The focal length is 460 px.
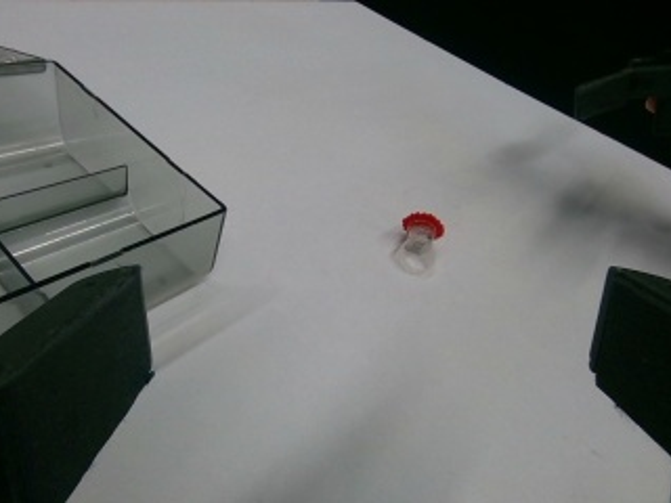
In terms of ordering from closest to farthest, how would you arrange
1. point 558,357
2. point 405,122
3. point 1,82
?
point 1,82 < point 558,357 < point 405,122

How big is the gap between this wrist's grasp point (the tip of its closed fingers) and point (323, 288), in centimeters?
10.7

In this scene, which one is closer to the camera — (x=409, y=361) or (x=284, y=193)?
(x=409, y=361)

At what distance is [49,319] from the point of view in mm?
66

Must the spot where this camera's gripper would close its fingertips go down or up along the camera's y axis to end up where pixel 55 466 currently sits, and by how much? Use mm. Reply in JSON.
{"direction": "down", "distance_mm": 22}

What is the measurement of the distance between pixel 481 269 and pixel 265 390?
0.154 m

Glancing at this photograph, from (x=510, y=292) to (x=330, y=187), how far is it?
12.3cm

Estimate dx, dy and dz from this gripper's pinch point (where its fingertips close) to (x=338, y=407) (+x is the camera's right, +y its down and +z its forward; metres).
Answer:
(-0.007, 0.053, 0.063)

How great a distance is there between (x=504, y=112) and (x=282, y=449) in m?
0.432

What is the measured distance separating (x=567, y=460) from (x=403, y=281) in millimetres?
106

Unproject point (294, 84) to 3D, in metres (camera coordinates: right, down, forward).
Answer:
(-0.034, -0.138, 0.376)

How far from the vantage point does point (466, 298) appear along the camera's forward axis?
245 mm

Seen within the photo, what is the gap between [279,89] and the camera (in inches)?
14.28

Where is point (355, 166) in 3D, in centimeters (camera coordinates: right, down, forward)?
(1.4, -5.8, 31.0)

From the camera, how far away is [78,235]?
0.194 metres

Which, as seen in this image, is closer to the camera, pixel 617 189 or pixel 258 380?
pixel 258 380

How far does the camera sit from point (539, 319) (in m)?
0.251

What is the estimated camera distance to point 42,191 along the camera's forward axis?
0.177 metres

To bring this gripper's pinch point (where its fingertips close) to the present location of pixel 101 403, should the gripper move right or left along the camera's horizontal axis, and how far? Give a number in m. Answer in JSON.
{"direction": "left", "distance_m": 0.045}

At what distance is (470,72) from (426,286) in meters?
0.399

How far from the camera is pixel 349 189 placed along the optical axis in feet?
0.939

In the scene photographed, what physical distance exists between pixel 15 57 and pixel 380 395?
227mm

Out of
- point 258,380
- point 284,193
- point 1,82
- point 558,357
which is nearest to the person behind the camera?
point 258,380

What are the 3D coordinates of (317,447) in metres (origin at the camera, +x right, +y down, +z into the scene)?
(-0.006, 0.070, 0.163)

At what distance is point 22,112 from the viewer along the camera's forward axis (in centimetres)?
21.2

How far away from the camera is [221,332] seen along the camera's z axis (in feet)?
0.607

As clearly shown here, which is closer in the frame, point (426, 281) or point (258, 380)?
point (258, 380)
